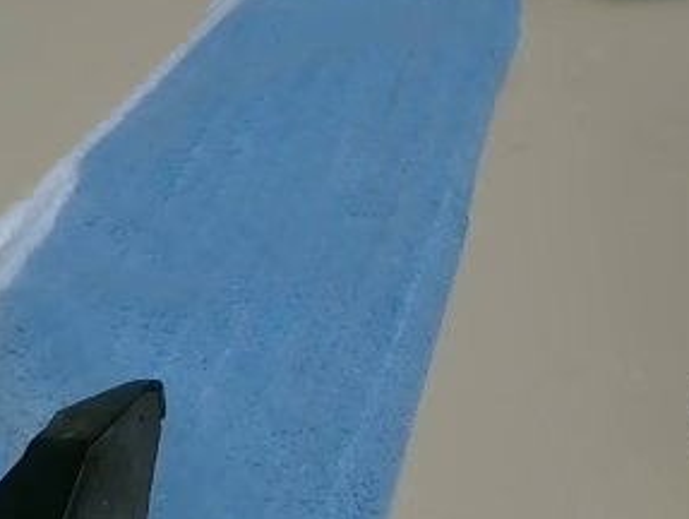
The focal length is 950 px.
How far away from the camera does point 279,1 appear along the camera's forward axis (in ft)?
1.136

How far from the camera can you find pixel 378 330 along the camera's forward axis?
0.230m

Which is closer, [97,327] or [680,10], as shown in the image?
[97,327]

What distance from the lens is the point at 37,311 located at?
23.4cm

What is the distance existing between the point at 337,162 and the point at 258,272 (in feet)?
0.169

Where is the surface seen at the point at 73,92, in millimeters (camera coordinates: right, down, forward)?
(-91, -56, 321)

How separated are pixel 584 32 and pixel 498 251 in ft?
0.417

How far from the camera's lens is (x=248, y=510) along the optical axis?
19.3 cm

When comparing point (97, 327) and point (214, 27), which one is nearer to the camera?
point (97, 327)

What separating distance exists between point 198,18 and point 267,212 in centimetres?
12.9

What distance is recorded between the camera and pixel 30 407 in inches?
8.34

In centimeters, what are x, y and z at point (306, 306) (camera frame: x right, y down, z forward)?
(-0.9, 1.2, 23.6)

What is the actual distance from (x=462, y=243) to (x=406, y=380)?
52mm

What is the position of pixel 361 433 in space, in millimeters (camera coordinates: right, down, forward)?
(4, 39, 208)

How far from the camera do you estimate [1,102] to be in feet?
1.044

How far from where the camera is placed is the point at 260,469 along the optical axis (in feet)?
0.660

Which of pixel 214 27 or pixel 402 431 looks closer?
pixel 402 431

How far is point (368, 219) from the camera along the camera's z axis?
0.260m

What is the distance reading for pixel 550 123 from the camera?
11.90 inches

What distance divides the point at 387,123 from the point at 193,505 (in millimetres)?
145

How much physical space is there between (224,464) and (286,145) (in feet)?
0.377
